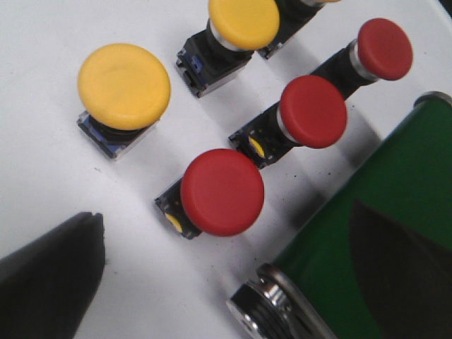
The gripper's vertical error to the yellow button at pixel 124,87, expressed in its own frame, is 0.047 m up.
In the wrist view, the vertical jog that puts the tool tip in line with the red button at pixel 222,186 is 0.004 m up.
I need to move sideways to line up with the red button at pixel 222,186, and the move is 0.001 m to the left.
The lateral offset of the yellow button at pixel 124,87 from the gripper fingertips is 0.042 m to the left.
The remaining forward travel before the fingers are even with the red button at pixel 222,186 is 0.043 m.
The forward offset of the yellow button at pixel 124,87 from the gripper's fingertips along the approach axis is 0.051 m.
